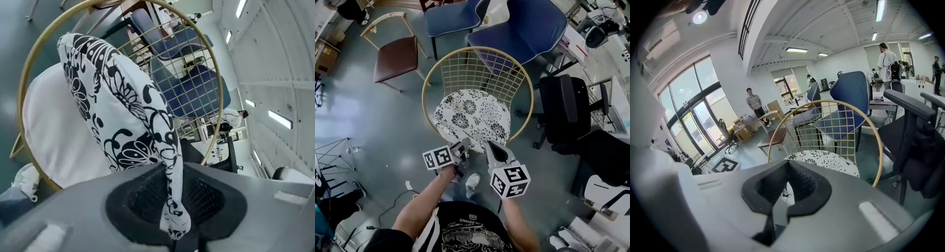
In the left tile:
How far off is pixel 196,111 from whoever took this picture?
769 mm
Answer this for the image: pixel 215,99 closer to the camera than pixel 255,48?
Yes
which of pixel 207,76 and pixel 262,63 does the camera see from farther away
Pixel 262,63
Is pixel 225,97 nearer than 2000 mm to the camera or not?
Yes
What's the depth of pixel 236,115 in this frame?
1851 mm
